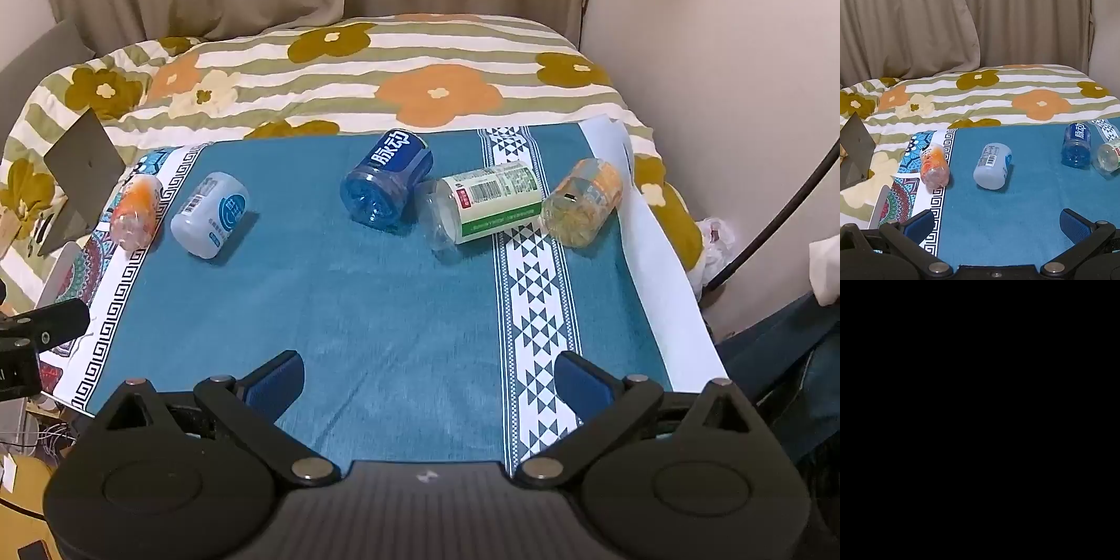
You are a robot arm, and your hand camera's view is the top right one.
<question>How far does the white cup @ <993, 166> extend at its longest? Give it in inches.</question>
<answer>About 3.7in</answer>
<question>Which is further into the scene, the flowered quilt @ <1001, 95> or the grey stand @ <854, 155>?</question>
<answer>The flowered quilt</answer>
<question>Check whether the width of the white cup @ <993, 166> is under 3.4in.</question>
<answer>Yes</answer>
